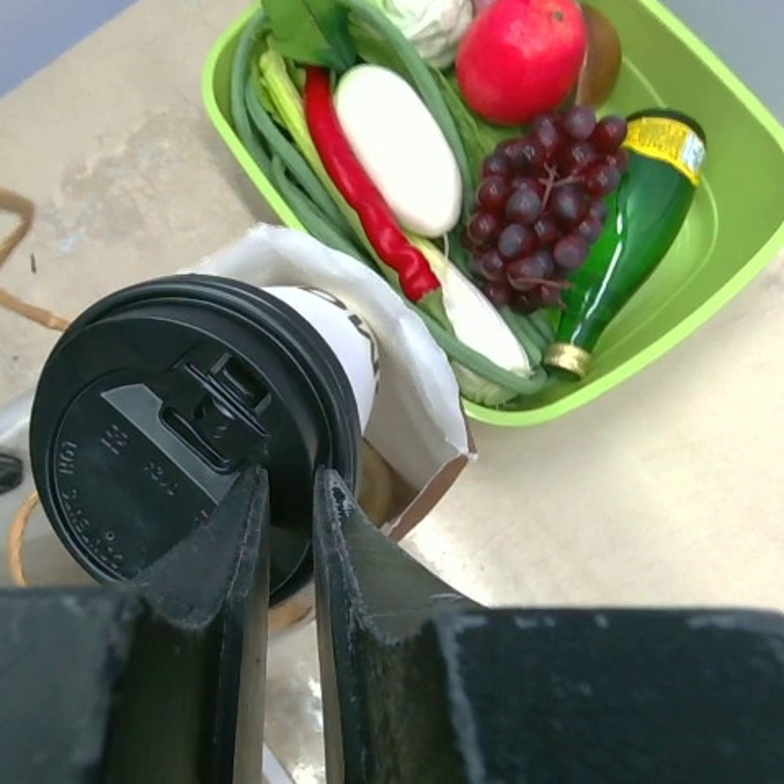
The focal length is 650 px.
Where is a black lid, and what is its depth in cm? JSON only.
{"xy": [190, 379], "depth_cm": 14.5}
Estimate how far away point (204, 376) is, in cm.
14.5
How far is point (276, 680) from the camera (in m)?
0.441
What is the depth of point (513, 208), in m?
0.377
